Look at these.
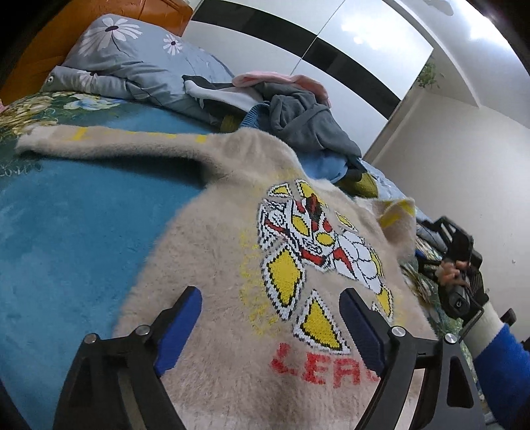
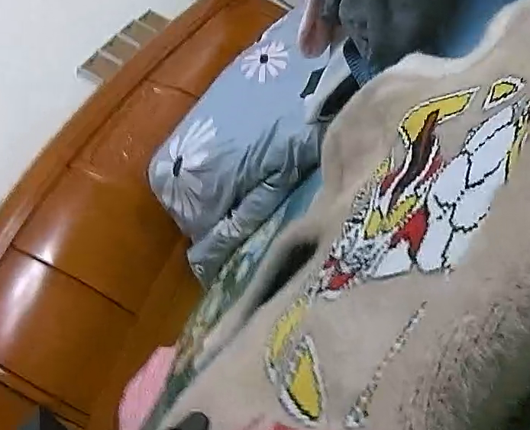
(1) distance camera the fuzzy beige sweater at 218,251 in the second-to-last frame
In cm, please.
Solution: 14.1
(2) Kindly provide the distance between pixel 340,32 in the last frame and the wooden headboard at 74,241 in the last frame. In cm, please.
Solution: 84.2
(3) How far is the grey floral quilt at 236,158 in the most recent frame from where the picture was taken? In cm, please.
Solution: 95.2
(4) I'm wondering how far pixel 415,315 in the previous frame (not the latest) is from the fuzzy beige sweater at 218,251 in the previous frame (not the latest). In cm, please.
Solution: 25.2
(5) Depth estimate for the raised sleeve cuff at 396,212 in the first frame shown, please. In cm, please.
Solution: 37.5
